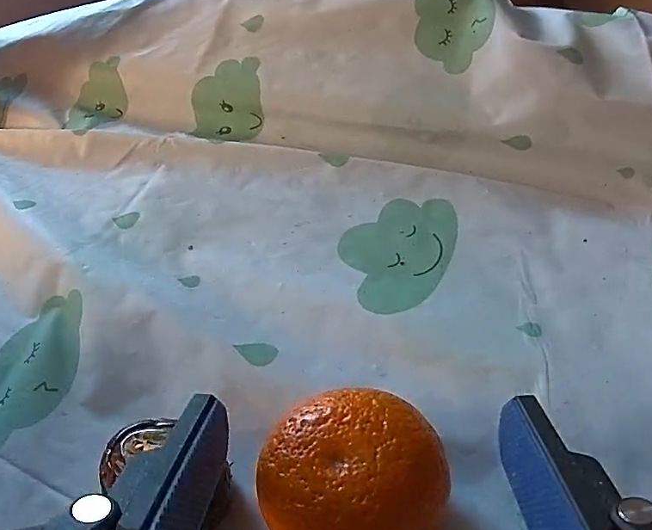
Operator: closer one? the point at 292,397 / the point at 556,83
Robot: The point at 292,397
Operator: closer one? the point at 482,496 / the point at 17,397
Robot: The point at 482,496
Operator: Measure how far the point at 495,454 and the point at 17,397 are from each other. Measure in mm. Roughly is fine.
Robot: Approximately 161 mm
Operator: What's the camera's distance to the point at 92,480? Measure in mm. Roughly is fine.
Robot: Approximately 141 mm
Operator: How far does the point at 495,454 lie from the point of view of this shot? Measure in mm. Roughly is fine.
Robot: Approximately 137 mm
